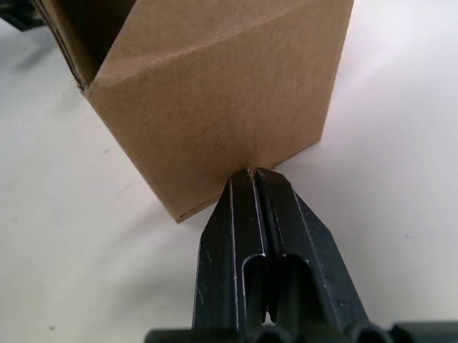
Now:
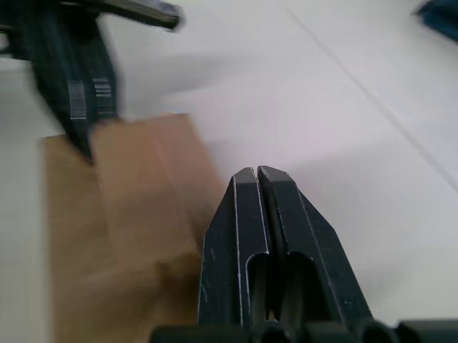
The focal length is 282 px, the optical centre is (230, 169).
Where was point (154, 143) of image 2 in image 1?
out of view
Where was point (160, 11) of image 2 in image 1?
out of view
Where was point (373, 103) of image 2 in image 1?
out of view
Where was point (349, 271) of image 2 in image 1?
on the gripper
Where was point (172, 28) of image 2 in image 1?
out of view
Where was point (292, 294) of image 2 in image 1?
on the gripper
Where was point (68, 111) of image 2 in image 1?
out of view
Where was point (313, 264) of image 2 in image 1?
on the gripper
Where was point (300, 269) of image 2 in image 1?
on the gripper
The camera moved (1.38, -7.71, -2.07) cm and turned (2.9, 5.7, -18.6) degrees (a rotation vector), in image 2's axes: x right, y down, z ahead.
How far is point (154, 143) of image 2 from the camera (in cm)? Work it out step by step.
Same point in image 1: out of view, so can't triangulate
Estimated depth ≈ 11.5 cm
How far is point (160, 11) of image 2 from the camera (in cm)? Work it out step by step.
Same point in image 1: out of view, so can't triangulate
Estimated depth ≈ 14.5 cm
